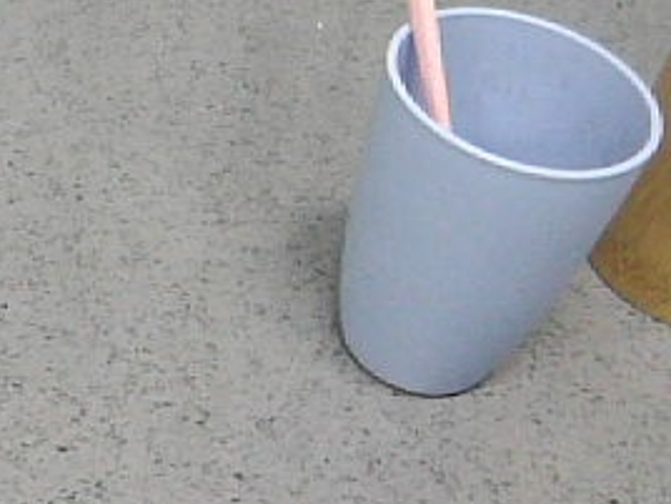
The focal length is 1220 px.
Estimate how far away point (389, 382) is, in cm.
39.9
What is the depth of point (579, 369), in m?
0.422
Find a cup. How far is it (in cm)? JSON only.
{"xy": [476, 219], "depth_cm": 33.2}
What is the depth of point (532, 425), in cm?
40.2
